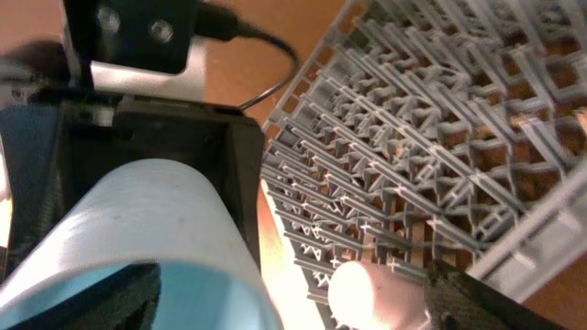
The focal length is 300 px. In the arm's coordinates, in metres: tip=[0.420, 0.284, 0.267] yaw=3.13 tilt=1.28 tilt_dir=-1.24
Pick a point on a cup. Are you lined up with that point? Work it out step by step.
Cup: pixel (156, 221)
Spot straight below the gripper: below the picture
Error right in the picture ≈ -0.009 m
Error up in the picture ≈ 0.006 m
Picture right, in the arm's axes = (cos(yaw), sin(yaw)) = (cos(3.13), sin(3.13)) = (-1.000, 0.012)
Picture up, in the arm's axes = (-sin(yaw), cos(yaw)) = (-0.012, -1.000)
Move = error right × picture right + error up × picture up = -0.009 × (-1.000, 0.012) + 0.006 × (-0.012, -1.000) = (0.009, -0.006) m
Target = tip + move = (0.420, 0.284) + (0.009, -0.006) = (0.429, 0.278) m
Length of the move = √(0.009² + (-0.006)²) = 0.011 m
Lined up (within 0.02 m)? 0.011 < 0.02, so yes
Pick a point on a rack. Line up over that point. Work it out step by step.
Rack: pixel (404, 194)
Spot straight below the gripper: below the picture
Error right in the picture ≈ -0.075 m
Error up in the picture ≈ 0.182 m
Picture right, in the arm's axes = (cos(yaw), sin(yaw)) = (cos(3.13), sin(3.13)) = (-1.000, 0.012)
Picture up, in the arm's axes = (-sin(yaw), cos(yaw)) = (-0.012, -1.000)
Move = error right × picture right + error up × picture up = -0.075 × (-1.000, 0.012) + 0.182 × (-0.012, -1.000) = (0.073, -0.183) m
Target = tip + move = (0.420, 0.284) + (0.073, -0.183) = (0.493, 0.101) m
Length of the move = √(0.073² + (-0.183)²) = 0.197 m
Already lined up (within 0.02 m)? 0.197 ≥ 0.02, so no
